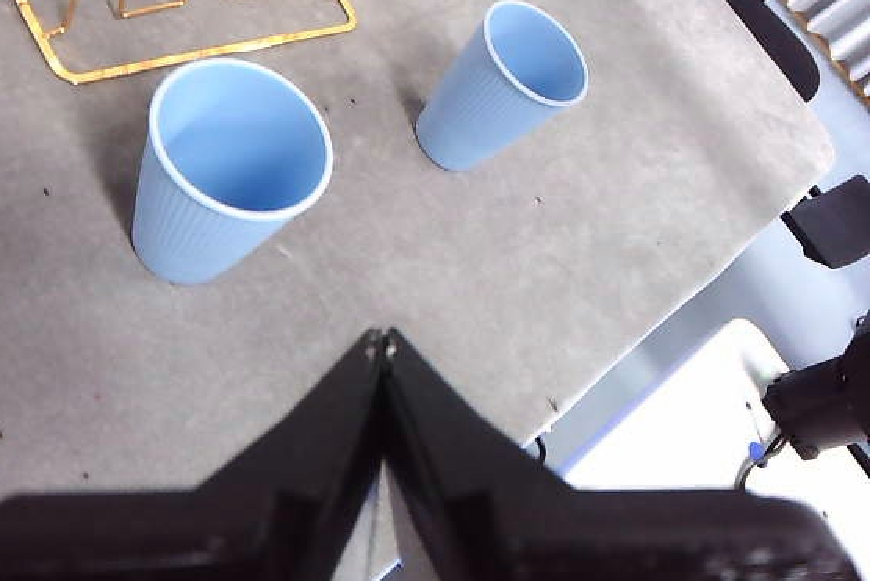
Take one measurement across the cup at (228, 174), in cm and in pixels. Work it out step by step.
Physical span ≈ 7.7 cm
Endpoints: (143, 161), (323, 190)
Span in pixels = √((323 - 143)² + (190 - 161)²) = 182 px
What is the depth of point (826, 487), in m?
0.545
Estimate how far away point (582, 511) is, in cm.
5.5
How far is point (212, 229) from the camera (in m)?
0.311
